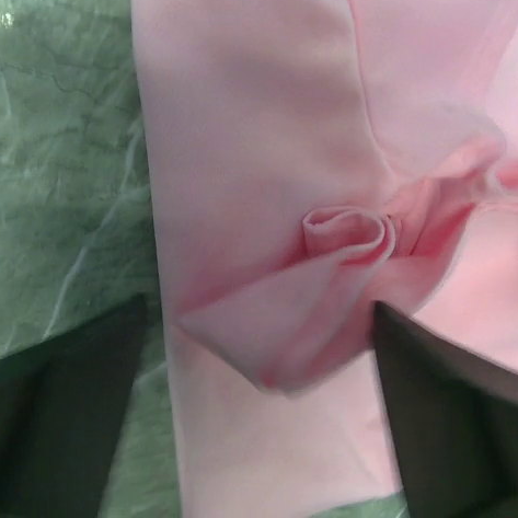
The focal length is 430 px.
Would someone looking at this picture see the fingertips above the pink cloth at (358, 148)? no
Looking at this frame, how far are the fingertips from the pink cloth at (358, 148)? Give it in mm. 70 mm
